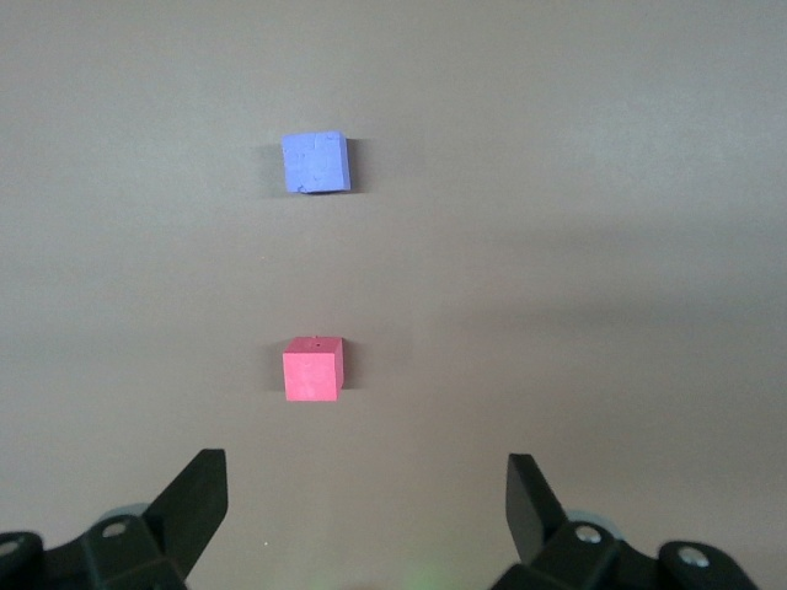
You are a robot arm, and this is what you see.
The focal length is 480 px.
[INFO] the purple cube at (316, 162) distance (gripper tips): 39.7 centimetres
[INFO] end effector to the red-pink cube at (312, 369) axial: 37.8 centimetres
[INFO] the red-pink cube at (312, 369) left/right of gripper: left
